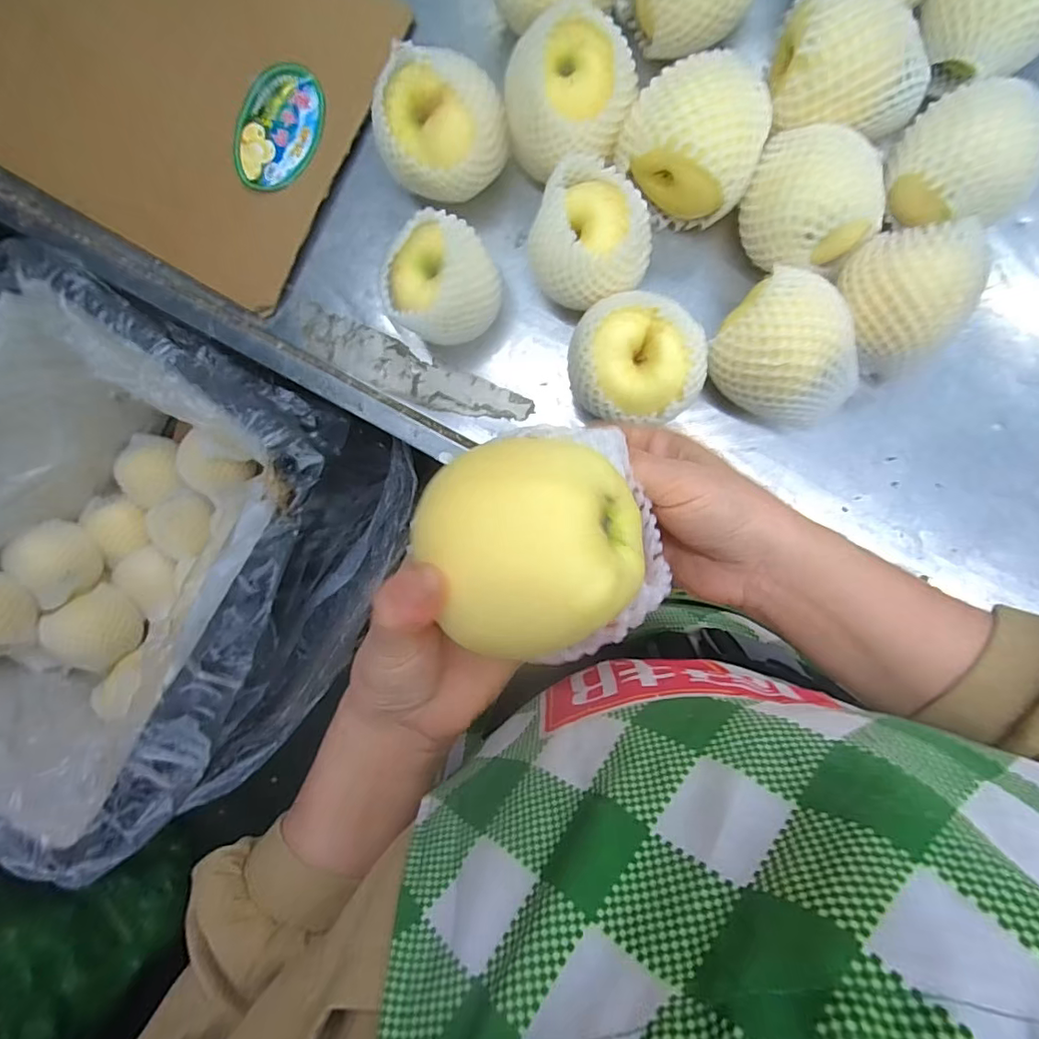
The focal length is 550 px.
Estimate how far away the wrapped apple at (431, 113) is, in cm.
40.5
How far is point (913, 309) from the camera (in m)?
0.349
